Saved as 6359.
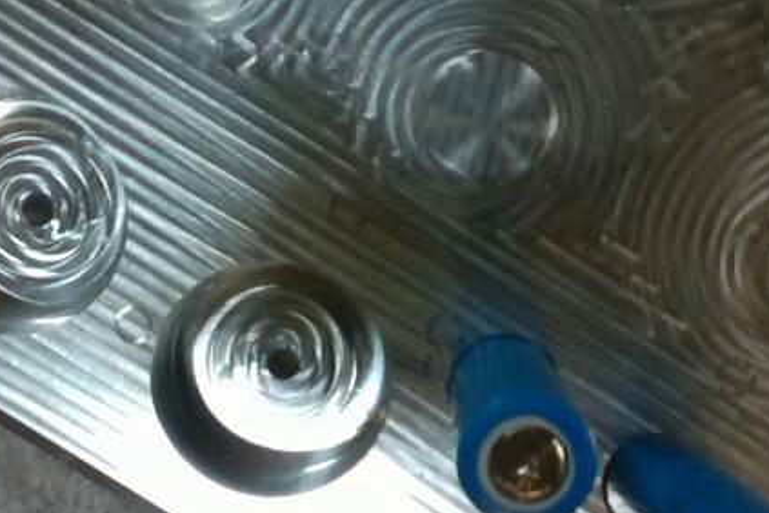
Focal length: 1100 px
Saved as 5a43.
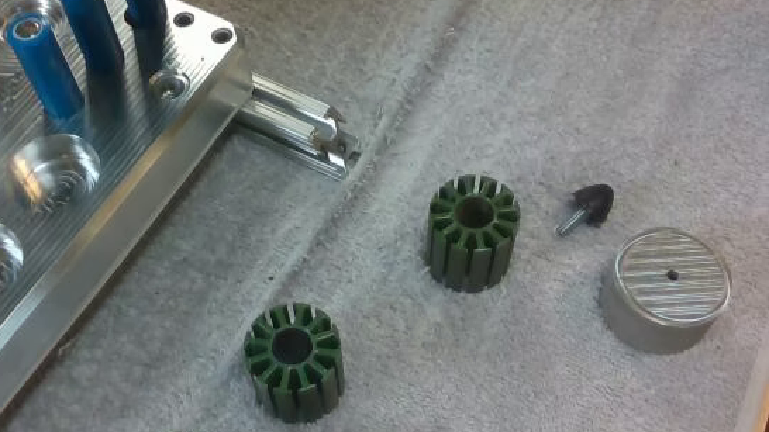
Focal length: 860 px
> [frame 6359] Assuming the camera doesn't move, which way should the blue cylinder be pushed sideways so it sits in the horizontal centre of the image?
Left.
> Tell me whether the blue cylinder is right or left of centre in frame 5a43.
Left.
